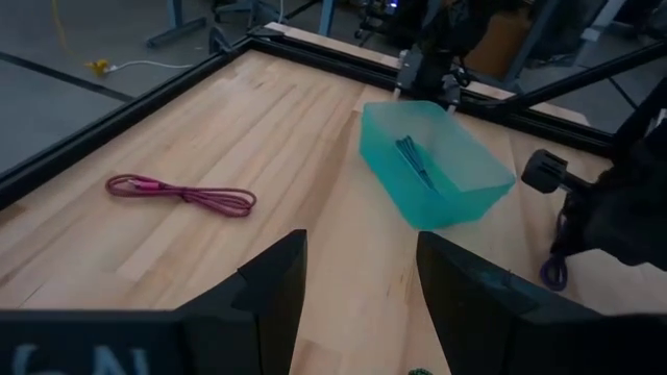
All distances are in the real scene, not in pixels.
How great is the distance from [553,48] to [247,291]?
2.783 meters

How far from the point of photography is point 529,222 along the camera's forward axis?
17.59 inches

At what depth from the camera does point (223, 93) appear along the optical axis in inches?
21.34

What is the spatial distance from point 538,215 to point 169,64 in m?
2.643

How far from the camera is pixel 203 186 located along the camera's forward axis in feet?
1.259

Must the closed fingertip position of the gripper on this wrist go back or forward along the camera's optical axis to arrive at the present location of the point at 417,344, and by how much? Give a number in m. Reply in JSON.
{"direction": "forward", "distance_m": 0.185}

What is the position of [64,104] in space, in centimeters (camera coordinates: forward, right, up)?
(185.6, -151.2, 47.7)

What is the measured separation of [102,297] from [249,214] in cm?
14.8

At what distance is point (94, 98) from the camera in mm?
1952

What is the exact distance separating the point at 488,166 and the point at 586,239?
138 mm

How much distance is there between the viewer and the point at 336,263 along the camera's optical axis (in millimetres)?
341

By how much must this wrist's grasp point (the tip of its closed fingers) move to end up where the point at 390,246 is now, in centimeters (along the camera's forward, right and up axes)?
(26.1, 5.0, -4.2)

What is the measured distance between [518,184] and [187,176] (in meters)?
0.463

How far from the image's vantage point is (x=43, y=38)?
236.0 cm

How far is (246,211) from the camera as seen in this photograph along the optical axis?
14.33 inches

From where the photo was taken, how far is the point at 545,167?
0.363m

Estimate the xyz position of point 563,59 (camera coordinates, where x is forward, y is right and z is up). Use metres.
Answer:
(2.417, 1.648, 0.945)

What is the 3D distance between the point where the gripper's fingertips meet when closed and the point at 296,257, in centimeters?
3.1

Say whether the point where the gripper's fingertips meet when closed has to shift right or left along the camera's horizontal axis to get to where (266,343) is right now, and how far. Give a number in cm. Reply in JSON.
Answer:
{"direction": "left", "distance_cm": 2.3}

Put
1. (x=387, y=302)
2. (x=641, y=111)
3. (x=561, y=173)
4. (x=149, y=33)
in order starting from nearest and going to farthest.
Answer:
(x=387, y=302)
(x=561, y=173)
(x=641, y=111)
(x=149, y=33)

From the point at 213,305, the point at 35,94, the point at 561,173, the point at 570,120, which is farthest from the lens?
the point at 35,94

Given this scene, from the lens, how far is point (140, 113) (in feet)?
1.469

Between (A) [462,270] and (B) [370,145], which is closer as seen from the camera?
(A) [462,270]

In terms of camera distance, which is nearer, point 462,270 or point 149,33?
point 462,270

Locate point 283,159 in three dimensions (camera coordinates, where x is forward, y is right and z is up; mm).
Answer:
(447, -68, 40)

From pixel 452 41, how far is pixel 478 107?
0.146 meters

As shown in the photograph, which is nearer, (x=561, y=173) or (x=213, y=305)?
(x=213, y=305)
